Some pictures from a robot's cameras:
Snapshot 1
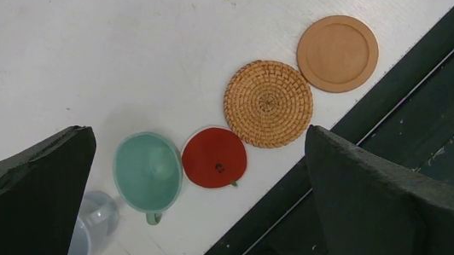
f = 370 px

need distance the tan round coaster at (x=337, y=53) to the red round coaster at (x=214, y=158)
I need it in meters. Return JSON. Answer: {"answer_m": 0.198}
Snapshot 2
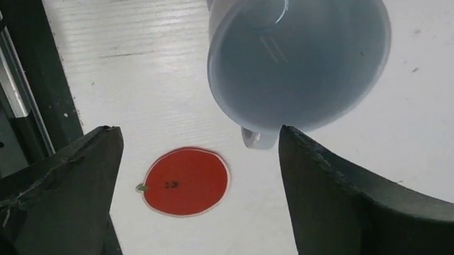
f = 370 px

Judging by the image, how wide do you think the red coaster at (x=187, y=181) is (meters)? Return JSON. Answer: {"answer_m": 0.085}
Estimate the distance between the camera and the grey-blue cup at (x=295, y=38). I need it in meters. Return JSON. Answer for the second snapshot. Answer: {"answer_m": 0.227}
